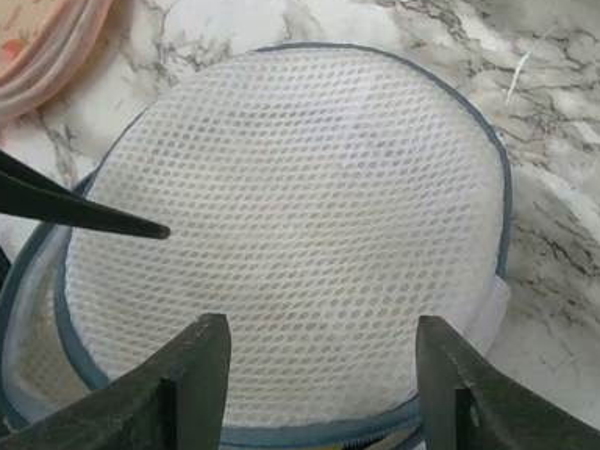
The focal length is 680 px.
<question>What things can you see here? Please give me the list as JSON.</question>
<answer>["white mesh item with blue-grey trim", "marble-patterned surface", "dark gripper fingers", "dark pointed object at the left", "pinkish object in the top left corner"]</answer>
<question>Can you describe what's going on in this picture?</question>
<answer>A white mesh item with blue-grey edging, which looks like a zippered bag or pouch, rests on a white and grey marble-patterned surface. Dark gripper fingers reach in from the bottom, and another dark pointed piece comes in from the left. Part of a pinkish object with a patterned inside shows in the top left corner.</answer>
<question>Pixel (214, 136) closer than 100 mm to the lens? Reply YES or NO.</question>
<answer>NO</answer>
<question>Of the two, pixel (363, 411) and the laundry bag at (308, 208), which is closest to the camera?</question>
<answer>pixel (363, 411)</answer>
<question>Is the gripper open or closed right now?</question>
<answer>It's open.</answer>
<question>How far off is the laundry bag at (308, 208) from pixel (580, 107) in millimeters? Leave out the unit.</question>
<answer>136</answer>
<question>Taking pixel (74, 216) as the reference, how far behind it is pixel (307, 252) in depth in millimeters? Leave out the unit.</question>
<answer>55</answer>
